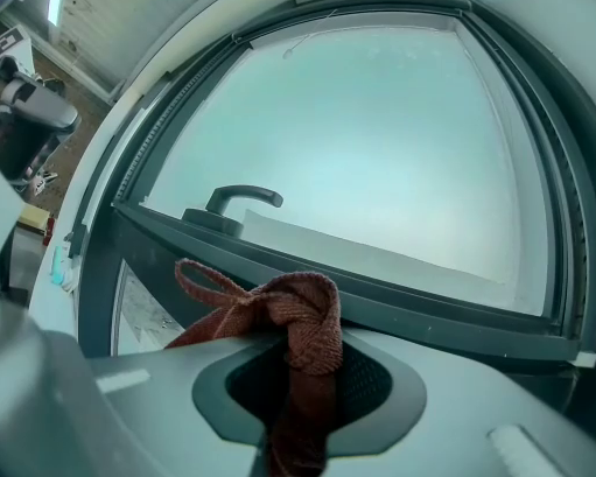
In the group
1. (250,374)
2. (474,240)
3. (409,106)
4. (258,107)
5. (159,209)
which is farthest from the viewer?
(159,209)

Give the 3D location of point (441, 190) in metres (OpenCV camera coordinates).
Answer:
(0.158, -0.054, 0.155)

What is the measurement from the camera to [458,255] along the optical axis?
0.134m

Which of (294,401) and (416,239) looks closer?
(294,401)

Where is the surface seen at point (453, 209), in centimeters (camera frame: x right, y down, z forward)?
(16.4, -3.2, 14.6)

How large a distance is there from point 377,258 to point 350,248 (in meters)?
0.029

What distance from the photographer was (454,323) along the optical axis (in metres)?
0.066

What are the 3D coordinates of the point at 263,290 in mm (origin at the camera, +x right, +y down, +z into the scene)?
(-19, 29, 94)

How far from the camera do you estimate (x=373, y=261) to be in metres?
0.166

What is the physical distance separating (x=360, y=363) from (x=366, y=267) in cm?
11.3

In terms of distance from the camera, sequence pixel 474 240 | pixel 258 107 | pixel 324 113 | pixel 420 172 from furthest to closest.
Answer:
1. pixel 258 107
2. pixel 324 113
3. pixel 420 172
4. pixel 474 240

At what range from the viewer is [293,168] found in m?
0.240

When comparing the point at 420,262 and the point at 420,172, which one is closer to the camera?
the point at 420,262

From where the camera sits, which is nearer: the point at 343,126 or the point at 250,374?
the point at 250,374

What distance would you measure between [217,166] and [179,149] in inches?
9.95

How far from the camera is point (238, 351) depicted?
2.75 inches

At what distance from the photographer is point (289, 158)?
24.8 centimetres

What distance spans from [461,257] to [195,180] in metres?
0.450

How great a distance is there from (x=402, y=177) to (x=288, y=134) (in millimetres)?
191

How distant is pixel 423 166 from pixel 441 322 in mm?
181

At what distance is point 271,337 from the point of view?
3.30 inches

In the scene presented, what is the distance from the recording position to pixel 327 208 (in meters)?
0.203

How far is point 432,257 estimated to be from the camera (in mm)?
145
